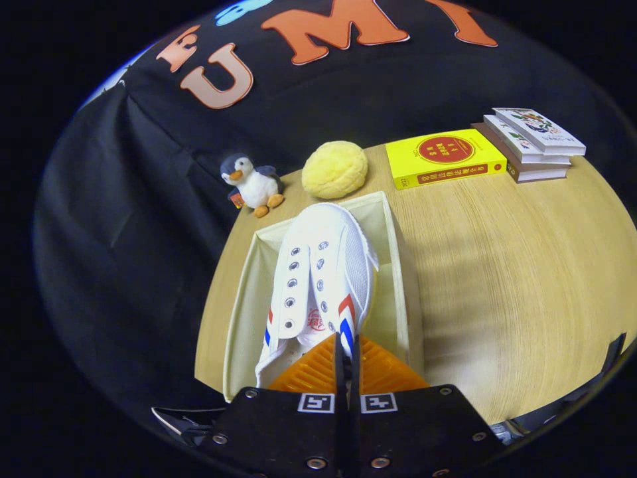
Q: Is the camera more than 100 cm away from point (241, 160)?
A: no
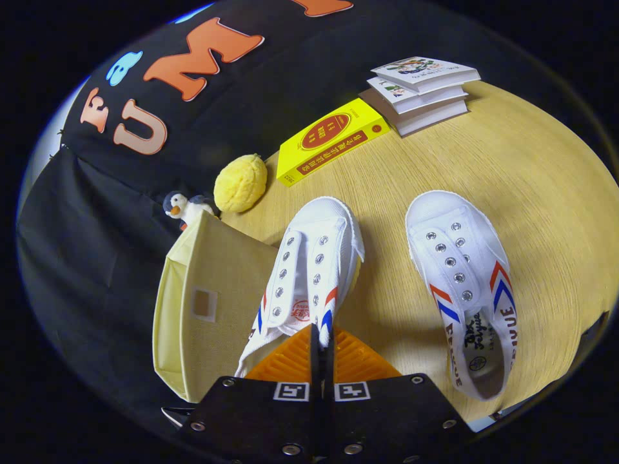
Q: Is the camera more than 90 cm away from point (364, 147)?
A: no
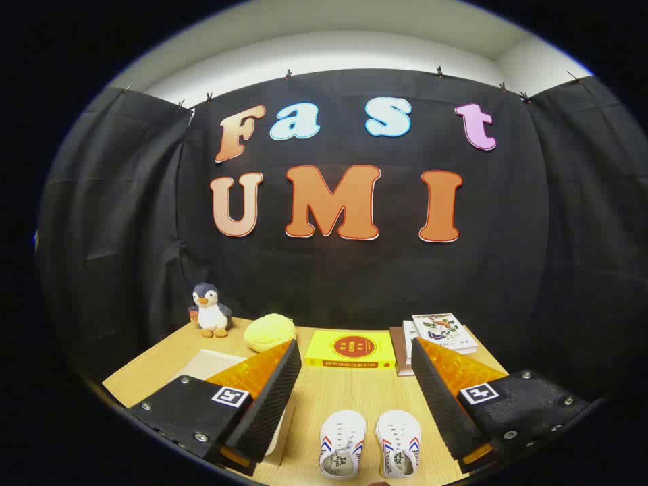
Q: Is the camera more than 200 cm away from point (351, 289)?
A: no
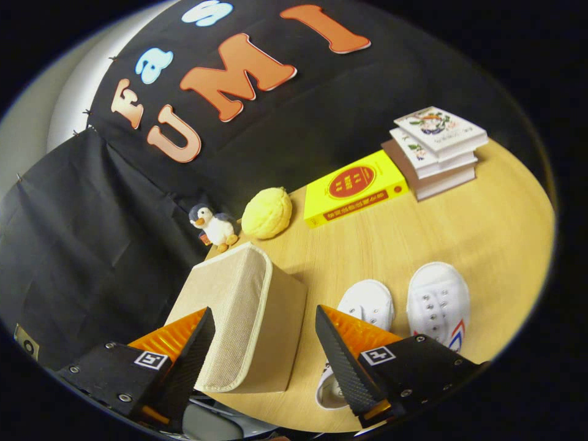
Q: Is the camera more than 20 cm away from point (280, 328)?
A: yes
